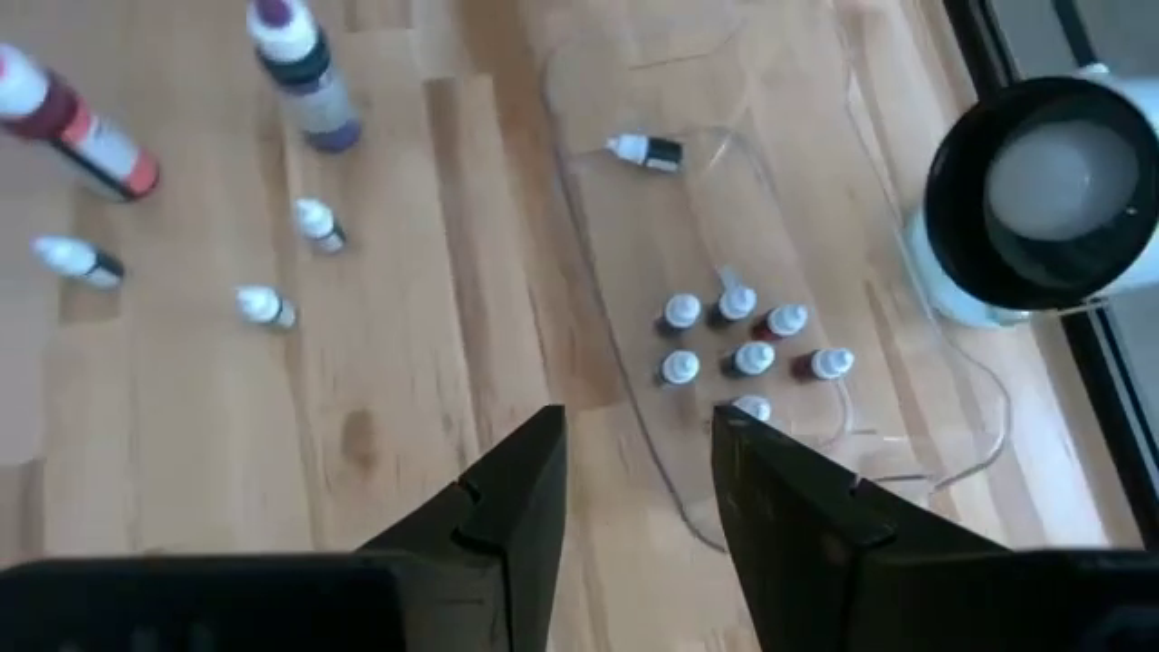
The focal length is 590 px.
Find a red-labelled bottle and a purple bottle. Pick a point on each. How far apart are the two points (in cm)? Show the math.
Red-labelled bottle: pixel (46, 116), depth ≈ 26.5 cm
Purple bottle: pixel (287, 37), depth ≈ 27.3 cm
Difference in the image plane ≈ 11.3 cm
Depth difference = 27.3 − 26.5 = 0.8 cm
Distance = √(difference in the image plane² + depth difference²) = √(11.3² + 0.8²) = 11.3 cm
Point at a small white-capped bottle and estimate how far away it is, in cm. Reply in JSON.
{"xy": [75, 259], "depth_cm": 29.3}
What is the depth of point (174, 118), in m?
0.35
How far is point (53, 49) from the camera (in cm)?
35.0
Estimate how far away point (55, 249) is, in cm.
28.4
